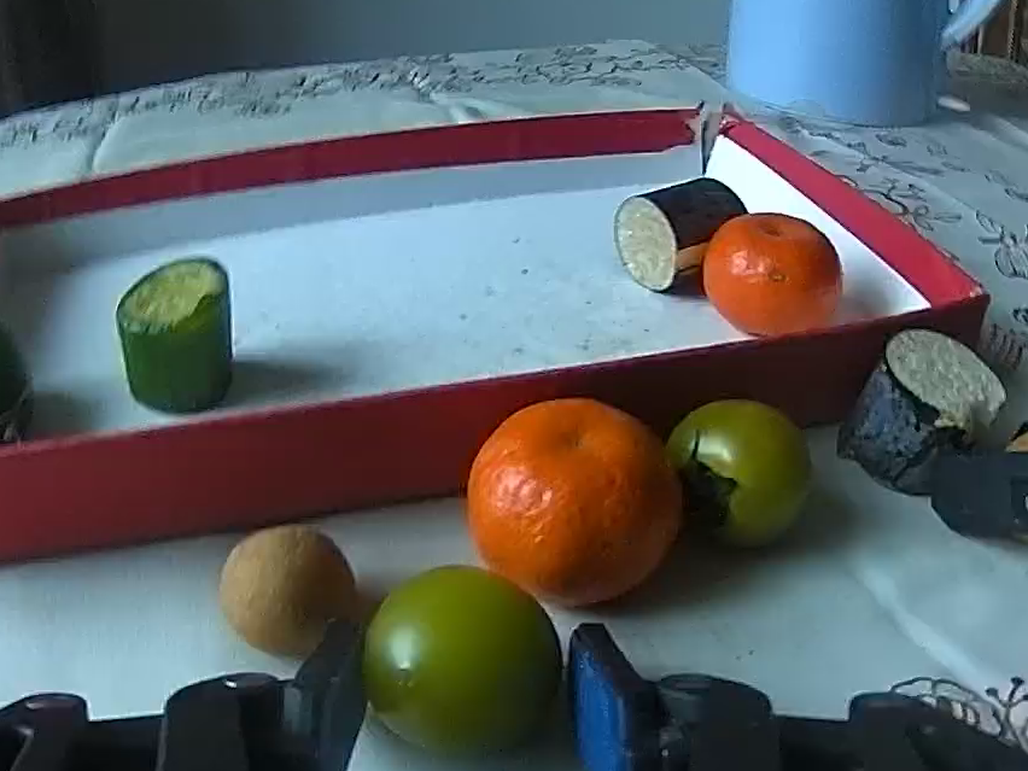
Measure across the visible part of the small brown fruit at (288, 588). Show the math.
Physical size ≈ 2.8 cm
Edges: (228, 628), (343, 553)
Size in pixels = √((343 − 228)² + (628 − 553)²) = 137 px
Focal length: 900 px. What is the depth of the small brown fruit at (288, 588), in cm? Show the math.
Distance = focal length × physical size / size in pixels = 900 × 2.8 / 137 = 18.4 cm
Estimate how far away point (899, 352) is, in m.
0.211
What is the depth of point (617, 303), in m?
0.300
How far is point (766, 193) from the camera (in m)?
0.352
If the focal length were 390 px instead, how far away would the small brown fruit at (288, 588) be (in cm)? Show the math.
Distance = focal length × physical size / size in pixels = 390 × 2.8 / 137 = 8.0 cm
